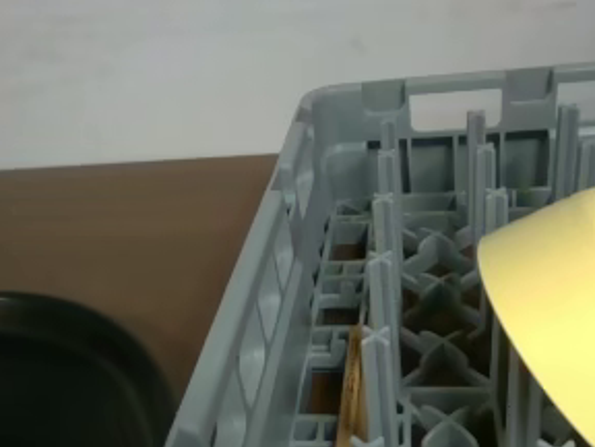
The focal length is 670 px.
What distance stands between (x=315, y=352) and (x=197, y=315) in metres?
0.106

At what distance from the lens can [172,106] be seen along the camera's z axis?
642mm

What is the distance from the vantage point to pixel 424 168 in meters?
0.492

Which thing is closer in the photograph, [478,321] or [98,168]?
[478,321]

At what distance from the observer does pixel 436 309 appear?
38.0 cm

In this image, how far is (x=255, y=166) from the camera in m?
0.628

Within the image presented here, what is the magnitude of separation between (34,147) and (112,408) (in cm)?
41.3

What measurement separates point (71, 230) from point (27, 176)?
0.518 feet

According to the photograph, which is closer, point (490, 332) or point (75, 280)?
point (490, 332)

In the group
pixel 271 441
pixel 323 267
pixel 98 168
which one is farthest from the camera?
pixel 98 168

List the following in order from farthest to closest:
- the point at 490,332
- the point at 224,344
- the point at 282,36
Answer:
the point at 282,36 → the point at 490,332 → the point at 224,344

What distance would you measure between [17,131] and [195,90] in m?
0.201

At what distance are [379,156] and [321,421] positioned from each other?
0.729 ft

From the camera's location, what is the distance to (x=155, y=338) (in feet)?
1.358

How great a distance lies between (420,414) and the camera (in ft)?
1.017

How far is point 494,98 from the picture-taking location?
0.466m

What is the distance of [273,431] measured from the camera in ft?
0.929

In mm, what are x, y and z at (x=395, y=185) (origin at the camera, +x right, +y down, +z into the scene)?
(70, -27, 483)

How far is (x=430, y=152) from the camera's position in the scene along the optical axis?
19.22 inches

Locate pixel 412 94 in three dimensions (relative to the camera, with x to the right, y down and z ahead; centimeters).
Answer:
(7.9, -9.0, 47.1)

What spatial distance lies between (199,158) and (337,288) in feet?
0.960

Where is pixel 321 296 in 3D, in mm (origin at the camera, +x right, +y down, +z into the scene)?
(14, 44, 404)

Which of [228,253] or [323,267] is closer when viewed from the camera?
[323,267]
